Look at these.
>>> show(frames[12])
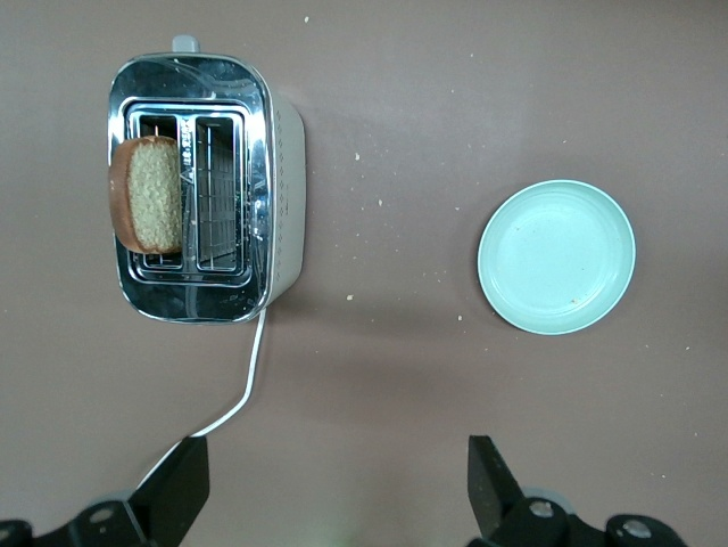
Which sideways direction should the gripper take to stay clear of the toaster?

right

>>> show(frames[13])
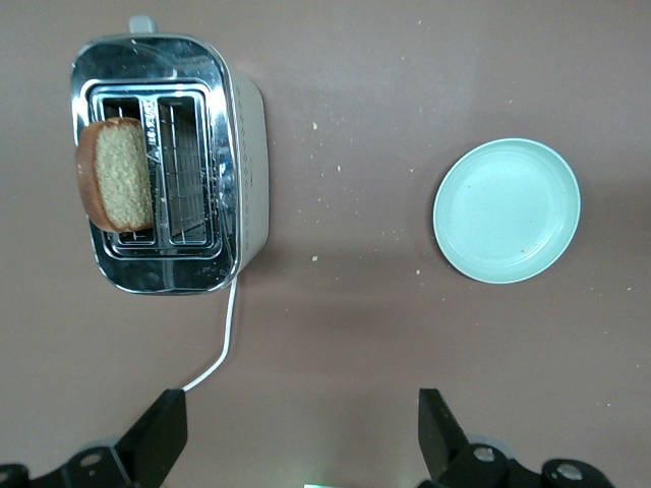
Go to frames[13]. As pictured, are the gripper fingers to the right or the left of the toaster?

right

